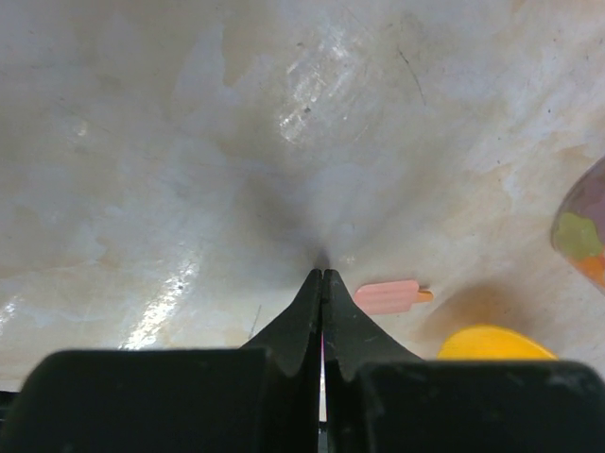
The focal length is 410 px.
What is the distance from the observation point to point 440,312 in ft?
0.619

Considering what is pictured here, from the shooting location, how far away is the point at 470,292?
0.185 meters

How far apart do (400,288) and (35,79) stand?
0.138 m

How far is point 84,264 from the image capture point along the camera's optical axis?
122 mm

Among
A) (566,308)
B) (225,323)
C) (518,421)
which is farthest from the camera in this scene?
(566,308)

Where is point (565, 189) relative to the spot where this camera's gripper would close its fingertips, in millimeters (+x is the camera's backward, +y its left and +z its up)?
(-9, -98, 34)

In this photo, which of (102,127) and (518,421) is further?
(102,127)

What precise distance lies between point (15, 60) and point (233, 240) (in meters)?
0.070

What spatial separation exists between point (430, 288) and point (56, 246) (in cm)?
13.9

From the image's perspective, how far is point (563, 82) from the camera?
0.125 metres

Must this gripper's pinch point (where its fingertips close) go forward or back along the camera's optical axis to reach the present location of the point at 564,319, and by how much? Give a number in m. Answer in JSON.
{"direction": "forward", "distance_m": 0.080}

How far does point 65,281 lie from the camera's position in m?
0.124

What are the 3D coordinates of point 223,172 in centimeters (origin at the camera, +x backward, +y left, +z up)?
(-11.5, 2.2, 1.5)

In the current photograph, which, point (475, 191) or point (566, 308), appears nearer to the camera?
point (475, 191)

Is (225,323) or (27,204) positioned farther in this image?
(225,323)

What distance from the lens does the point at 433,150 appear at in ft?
0.424

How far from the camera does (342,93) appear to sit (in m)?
0.110

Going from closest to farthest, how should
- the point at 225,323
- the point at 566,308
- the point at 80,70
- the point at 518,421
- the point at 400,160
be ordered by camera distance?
the point at 518,421 → the point at 80,70 → the point at 400,160 → the point at 225,323 → the point at 566,308

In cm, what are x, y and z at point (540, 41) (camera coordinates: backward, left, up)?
(-11.5, -6.9, 5.4)

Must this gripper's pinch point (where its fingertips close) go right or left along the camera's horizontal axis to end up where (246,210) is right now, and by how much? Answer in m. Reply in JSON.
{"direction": "left", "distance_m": 0.025}

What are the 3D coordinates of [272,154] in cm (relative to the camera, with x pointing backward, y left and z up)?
(-11.5, 0.8, 2.0)

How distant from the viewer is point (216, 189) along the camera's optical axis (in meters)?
0.118

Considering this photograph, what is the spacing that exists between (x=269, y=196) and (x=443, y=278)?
91 millimetres

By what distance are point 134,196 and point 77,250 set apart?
0.080 ft

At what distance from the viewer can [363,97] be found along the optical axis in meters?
0.112

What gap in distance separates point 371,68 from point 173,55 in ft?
0.162

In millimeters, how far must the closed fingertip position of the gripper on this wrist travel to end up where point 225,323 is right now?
40
